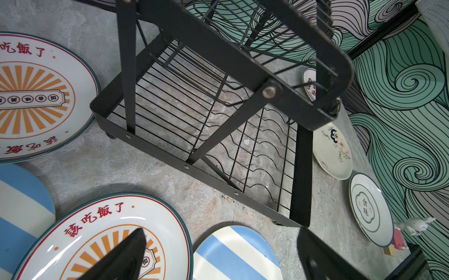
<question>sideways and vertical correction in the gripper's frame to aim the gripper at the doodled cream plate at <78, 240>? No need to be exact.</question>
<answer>Shift 19 cm to the left and 11 cm down.</answer>
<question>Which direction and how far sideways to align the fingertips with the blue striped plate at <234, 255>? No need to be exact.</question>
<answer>Something like 3 cm to the right.</answer>
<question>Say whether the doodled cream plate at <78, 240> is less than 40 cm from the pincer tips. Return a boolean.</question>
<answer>true</answer>
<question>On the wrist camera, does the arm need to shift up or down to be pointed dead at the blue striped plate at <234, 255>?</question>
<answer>It's down.</answer>
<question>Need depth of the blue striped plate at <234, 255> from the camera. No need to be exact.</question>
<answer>Around 29 cm.</answer>
